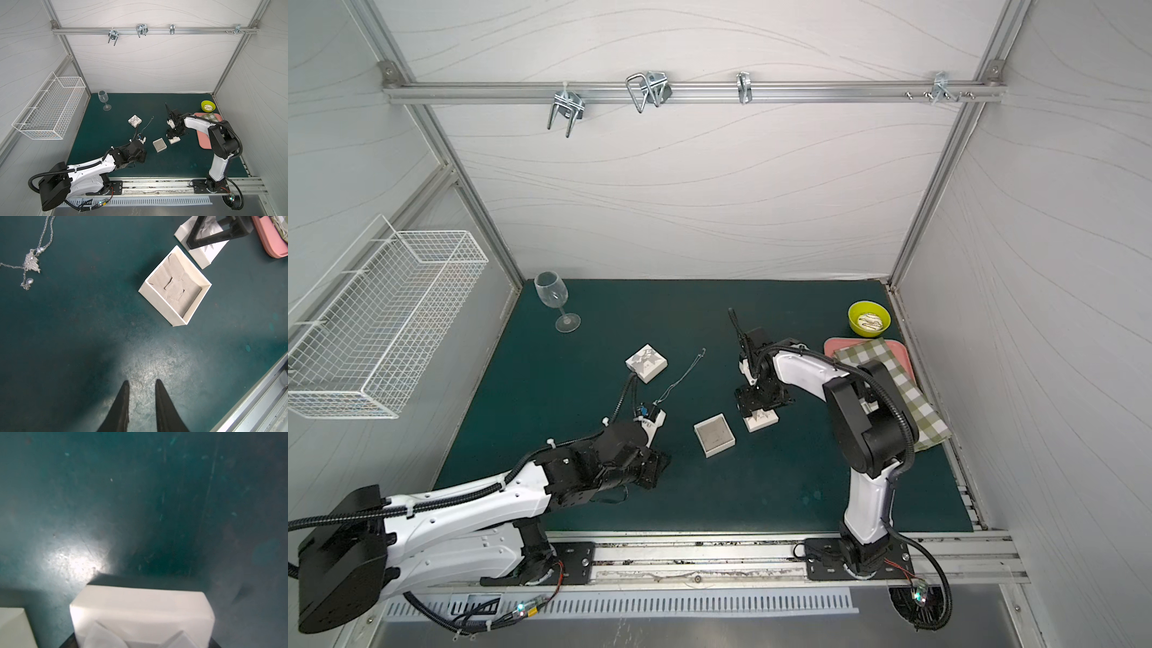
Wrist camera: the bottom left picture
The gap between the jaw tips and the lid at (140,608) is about 1.5 inches.
